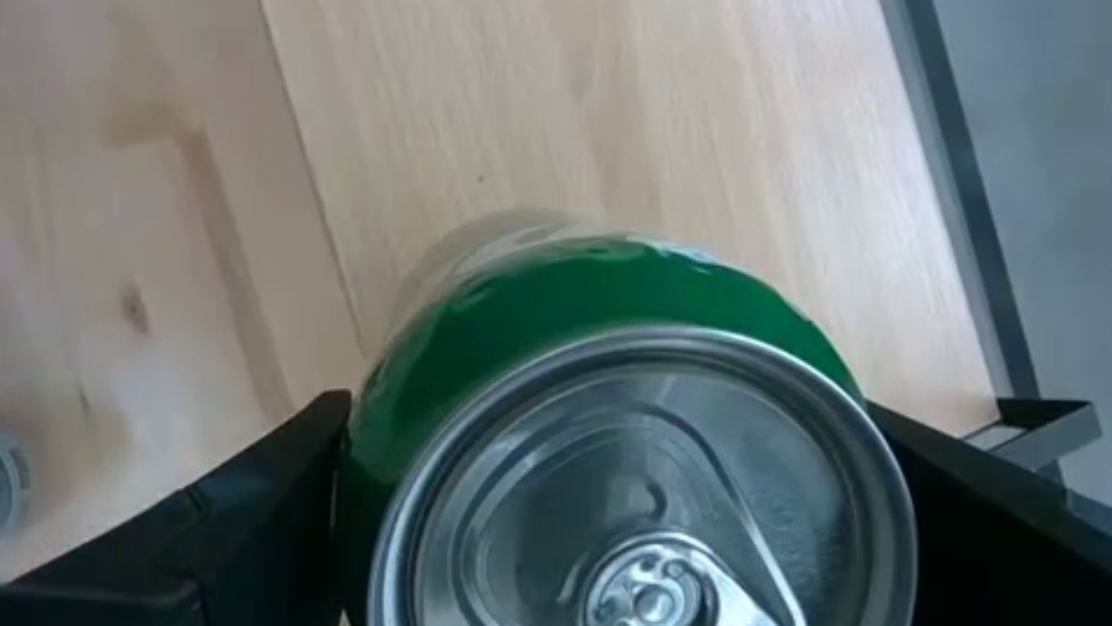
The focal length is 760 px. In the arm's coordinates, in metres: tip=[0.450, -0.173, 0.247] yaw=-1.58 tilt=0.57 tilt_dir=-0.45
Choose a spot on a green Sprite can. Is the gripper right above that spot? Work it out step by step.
Green Sprite can: pixel (636, 545)
Spot straight below the gripper: (619, 431)
Gap right in the image ≈ -0.013 m (measured parallel to the ground, though from here the point appears right of the landing spot)
Gap up in the image ≈ -0.009 m
Image right, in the arm's axes = (cos(yaw), sin(yaw)) = (cos(-1.58), sin(-1.58)) = (-0.009, -1.000)
Image up, in the arm's axes = (-sin(yaw), cos(yaw)) = (1.000, -0.009)
Move = gap right · image right + gap up · image up = -0.013 · (-0.009, -1.000) + (-0.009) · (1.000, -0.009) = (-0.009, 0.013) m
New position = tip + move = (0.450, -0.173) + (-0.009, 0.013) = (0.441, -0.160) m
Distance to move = √((-0.009)² + 0.013²) = 0.016 m
Lined up (within 0.02 m)? 0.016 < 0.02, so yes
